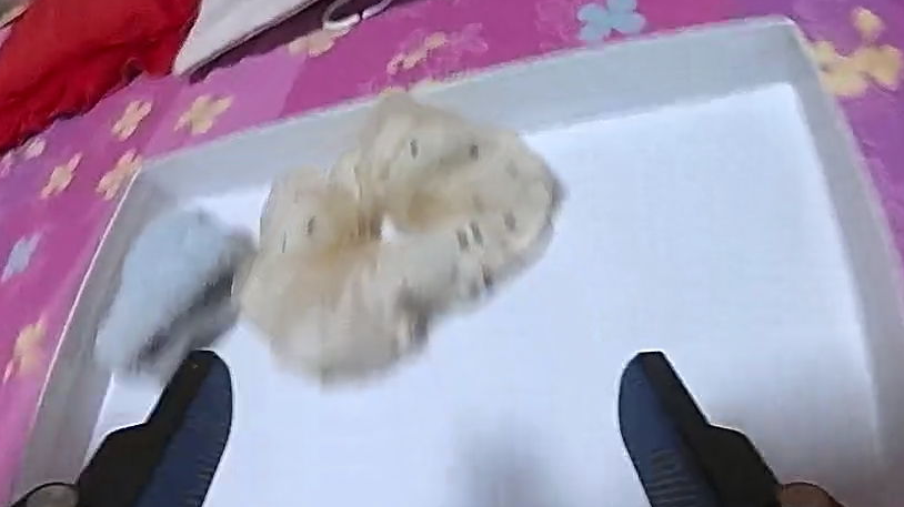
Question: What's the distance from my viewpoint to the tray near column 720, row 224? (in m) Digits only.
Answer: 0.231

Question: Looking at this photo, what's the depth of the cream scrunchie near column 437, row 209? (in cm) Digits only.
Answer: 25.3

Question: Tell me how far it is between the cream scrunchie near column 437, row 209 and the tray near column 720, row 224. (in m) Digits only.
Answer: 0.105

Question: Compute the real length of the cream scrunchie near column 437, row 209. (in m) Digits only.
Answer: 0.124

